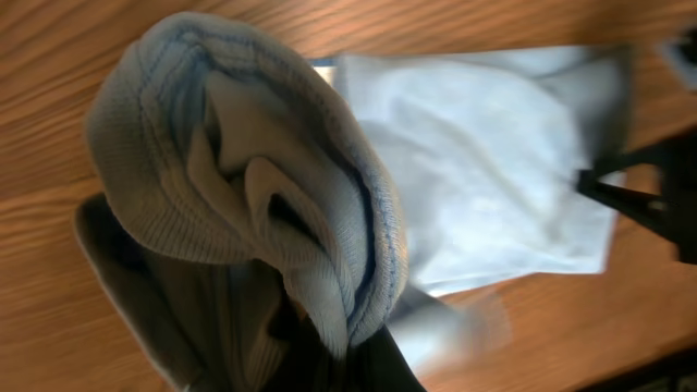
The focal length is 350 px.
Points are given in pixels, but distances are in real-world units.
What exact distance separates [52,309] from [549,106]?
1.229 ft

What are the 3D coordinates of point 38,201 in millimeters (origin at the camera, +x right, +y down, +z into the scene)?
(-191, 3, 215)

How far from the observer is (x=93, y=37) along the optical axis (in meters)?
0.192

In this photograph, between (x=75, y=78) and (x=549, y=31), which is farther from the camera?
(x=549, y=31)

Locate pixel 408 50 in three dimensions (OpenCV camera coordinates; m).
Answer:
(0.038, -0.094, 0.226)

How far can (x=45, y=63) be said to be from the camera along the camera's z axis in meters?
0.192

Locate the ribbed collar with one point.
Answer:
[326,218]

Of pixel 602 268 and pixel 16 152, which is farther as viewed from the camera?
pixel 602 268

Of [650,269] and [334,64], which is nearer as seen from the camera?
[334,64]

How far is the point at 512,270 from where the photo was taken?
29.8 cm

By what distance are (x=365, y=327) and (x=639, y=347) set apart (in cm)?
45.0

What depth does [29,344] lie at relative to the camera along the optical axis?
245 millimetres

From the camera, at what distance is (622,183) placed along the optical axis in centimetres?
28.5

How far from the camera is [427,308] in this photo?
0.302 m

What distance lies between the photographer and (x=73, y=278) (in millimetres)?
235

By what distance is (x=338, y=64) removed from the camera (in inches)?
8.69

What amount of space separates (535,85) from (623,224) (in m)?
0.168

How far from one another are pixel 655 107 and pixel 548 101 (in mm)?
100
